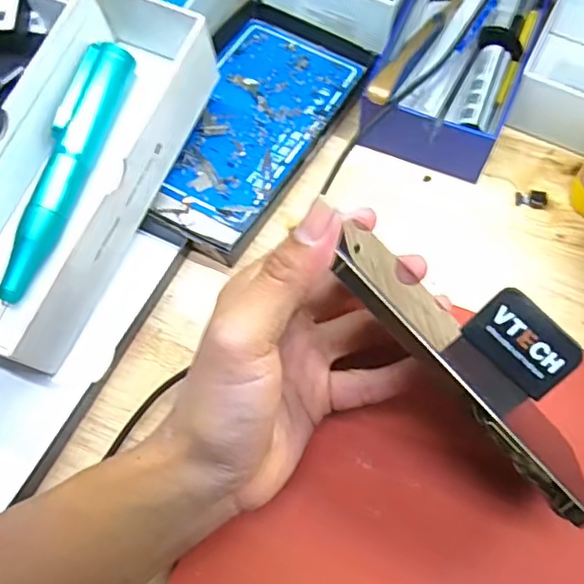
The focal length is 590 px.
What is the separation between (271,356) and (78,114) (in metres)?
0.200

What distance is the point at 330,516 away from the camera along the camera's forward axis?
0.280 metres

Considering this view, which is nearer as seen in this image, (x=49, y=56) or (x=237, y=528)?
(x=237, y=528)

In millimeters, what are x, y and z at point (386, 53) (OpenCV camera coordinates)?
(57, -142, 363)

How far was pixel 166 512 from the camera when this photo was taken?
0.751ft

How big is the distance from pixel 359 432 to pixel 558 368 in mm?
113

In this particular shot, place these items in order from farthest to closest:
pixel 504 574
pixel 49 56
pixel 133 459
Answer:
pixel 49 56
pixel 504 574
pixel 133 459

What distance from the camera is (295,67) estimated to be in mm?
402

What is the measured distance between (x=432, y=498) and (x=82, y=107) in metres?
0.280

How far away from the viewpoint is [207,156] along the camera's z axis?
1.216ft

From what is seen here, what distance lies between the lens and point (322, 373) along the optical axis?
0.279 metres

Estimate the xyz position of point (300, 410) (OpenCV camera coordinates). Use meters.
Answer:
(0.004, 0.055, 0.271)

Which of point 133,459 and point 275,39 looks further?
point 275,39

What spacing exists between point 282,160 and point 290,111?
39 mm

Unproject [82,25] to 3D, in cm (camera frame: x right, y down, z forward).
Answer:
(-11.4, -14.4, 33.9)

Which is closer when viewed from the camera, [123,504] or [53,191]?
[123,504]

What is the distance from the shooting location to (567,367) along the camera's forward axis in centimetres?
21.1

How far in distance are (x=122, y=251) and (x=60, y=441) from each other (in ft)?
0.346

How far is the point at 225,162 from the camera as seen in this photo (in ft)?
1.207

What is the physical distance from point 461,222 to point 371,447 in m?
0.151

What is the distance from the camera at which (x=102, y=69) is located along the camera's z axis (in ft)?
1.136

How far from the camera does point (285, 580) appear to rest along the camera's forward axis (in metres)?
0.270

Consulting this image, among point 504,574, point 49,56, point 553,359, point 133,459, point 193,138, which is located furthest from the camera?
point 193,138
